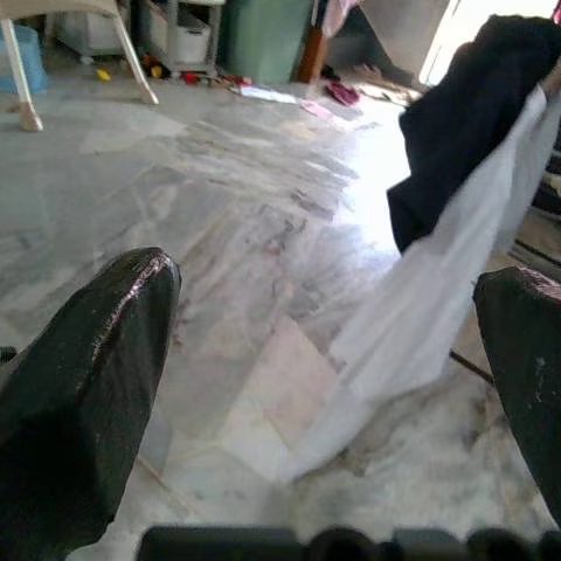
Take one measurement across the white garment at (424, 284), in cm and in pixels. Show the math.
Physical span ≈ 9.9 cm
Edge pixels: (397, 263), (465, 317)
Span in pixels = sqrt((465 - 397)^2 + (317 - 263)^2) = 87 px
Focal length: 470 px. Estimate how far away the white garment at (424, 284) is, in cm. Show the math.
Distance = focal length * physical span / span in pixels = 470 * 9.9 / 87 = 53.5 cm
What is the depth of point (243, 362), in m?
1.06
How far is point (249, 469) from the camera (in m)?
0.88
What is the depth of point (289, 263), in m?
1.36
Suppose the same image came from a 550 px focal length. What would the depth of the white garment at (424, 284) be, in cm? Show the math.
Distance = focal length * physical span / span in pixels = 550 * 9.9 / 87 = 62.6 cm
